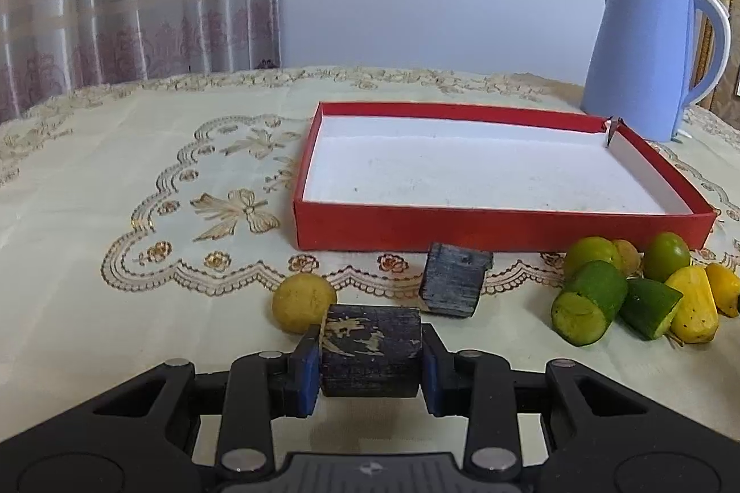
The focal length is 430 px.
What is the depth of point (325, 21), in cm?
124.0
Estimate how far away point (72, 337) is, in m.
0.187
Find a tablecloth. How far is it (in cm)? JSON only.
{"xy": [61, 196], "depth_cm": 30.7}
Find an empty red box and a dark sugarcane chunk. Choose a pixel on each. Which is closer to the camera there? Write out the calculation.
Empty red box: at (488, 227), depth ≈ 25.0 cm
Dark sugarcane chunk: at (371, 349), depth ≈ 12.9 cm
Depths: 12.9 < 25.0
Answer: dark sugarcane chunk
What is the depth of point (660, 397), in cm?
16.9
